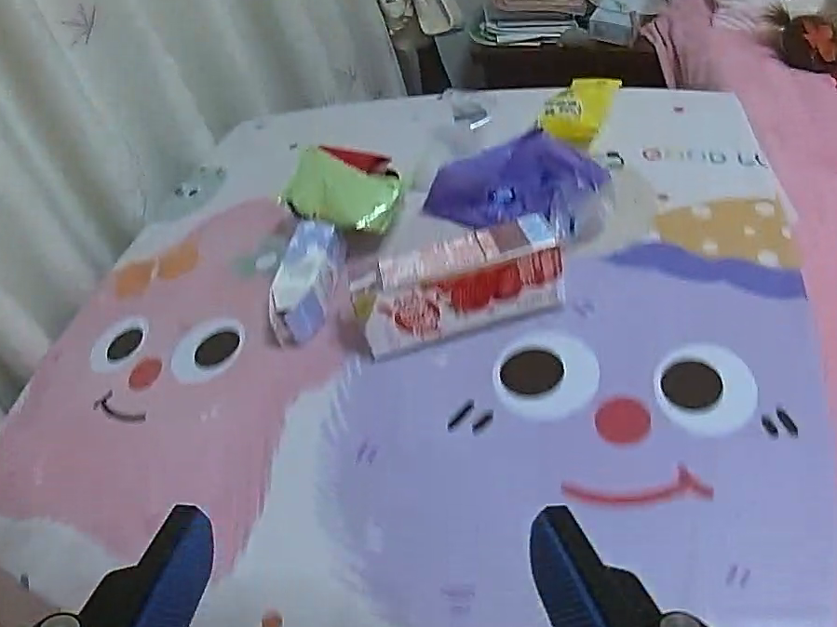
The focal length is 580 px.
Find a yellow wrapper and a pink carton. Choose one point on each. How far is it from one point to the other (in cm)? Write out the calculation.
Yellow wrapper: pixel (576, 112), depth ~ 49.6 cm
Pink carton: pixel (505, 271), depth ~ 35.5 cm
Difference across the image ~ 21.4 cm
Depth difference = 49.6 - 35.5 = 14.1 cm
Straight-line distance = sqrt(difference across the image**2 + depth difference**2) = sqrt(21.4**2 + 14.1**2) = 25.6 cm
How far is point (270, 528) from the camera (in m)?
0.339
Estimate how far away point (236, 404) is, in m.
0.416
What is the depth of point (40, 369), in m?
0.539
